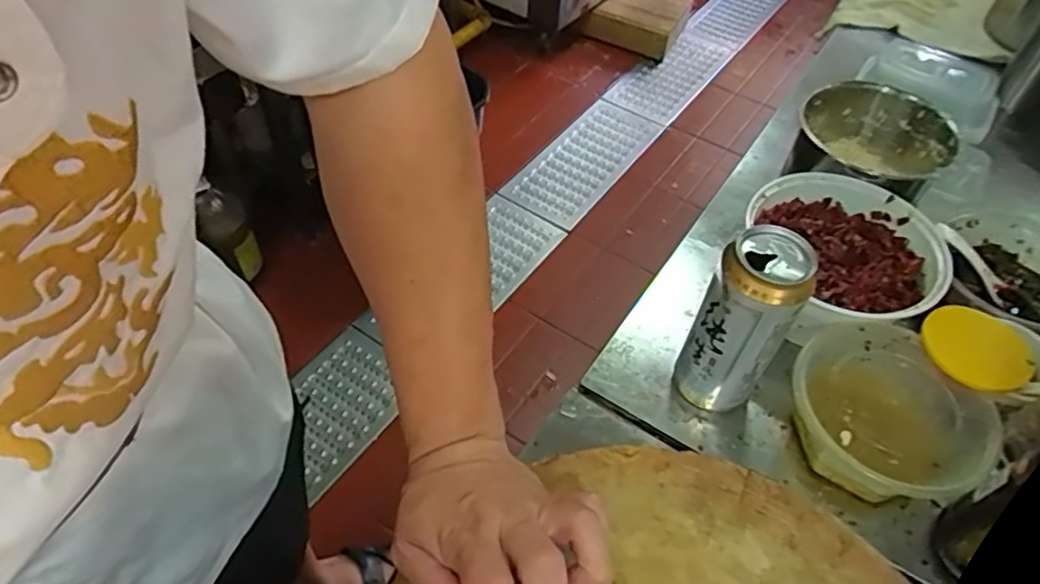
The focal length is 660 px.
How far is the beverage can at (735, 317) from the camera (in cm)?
50.2
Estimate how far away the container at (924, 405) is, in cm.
51.7
